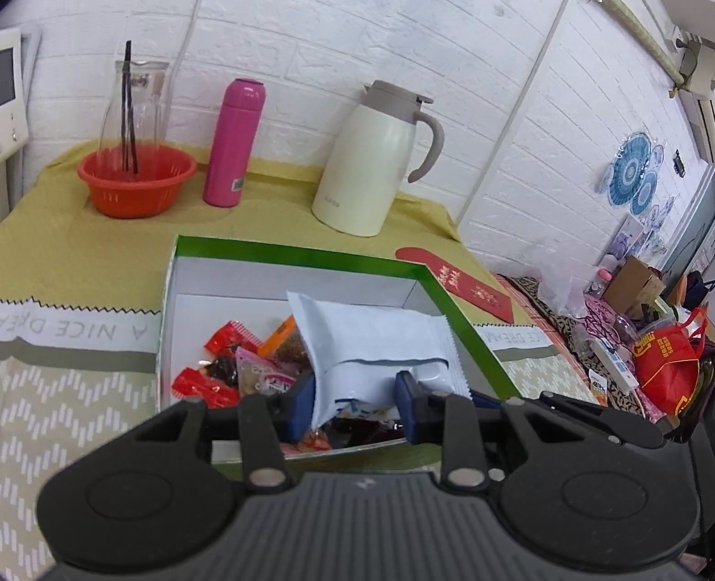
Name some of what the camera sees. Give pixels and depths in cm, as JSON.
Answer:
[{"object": "green-rimmed white cardboard box", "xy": [308, 258], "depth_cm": 34.0}, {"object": "yellow-green clothed bench", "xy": [85, 249], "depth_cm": 30.1}, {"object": "pale blue-white foil snack pouch", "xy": [372, 340], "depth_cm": 16.7}]

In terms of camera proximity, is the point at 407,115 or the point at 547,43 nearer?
the point at 407,115

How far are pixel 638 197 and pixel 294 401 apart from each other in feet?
5.072

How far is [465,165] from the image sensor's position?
2.307 feet

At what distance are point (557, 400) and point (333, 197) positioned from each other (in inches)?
18.33

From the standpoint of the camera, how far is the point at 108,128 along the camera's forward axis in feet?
1.036

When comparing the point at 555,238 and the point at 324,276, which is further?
the point at 555,238

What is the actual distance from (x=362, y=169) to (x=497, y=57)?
41.1 cm

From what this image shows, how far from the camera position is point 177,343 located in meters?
0.265

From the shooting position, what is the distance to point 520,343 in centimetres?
48.0

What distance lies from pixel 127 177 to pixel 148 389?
12.86 inches

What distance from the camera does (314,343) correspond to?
0.159 meters

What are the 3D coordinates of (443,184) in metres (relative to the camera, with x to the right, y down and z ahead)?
(0.191, -0.238, 0.720)

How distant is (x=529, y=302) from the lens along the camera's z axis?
82.7cm

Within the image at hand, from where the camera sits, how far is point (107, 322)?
0.247 meters

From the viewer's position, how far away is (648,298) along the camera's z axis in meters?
1.141

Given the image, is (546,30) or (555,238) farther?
(555,238)

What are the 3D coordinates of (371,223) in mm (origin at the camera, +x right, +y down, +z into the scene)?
(24, -114, 576)
